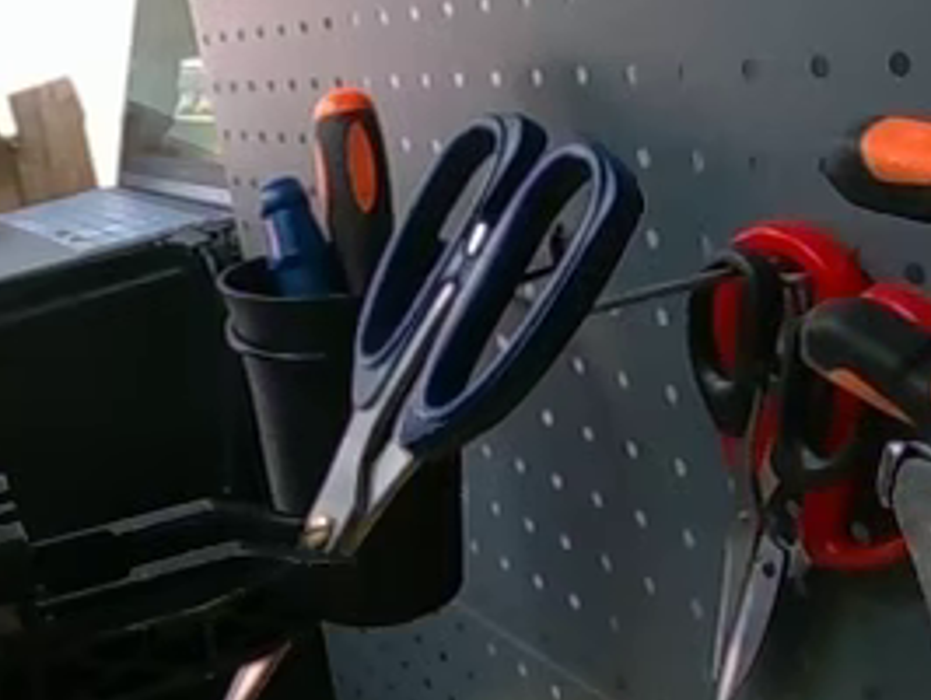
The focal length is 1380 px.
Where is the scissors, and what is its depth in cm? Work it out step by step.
Position in the image: (435, 379)
Endpoints: (353, 555), (557, 148)
Apparent span = √((557 - 353)² + (555 - 148)²) = 455 px
Actual span ≈ 9.9 cm
Distance = focal length · actual span / apparent span = 1380 · 9.9 / 455 = 30.0 cm
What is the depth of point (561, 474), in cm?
48.3
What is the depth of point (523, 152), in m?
0.300
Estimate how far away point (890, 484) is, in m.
0.107
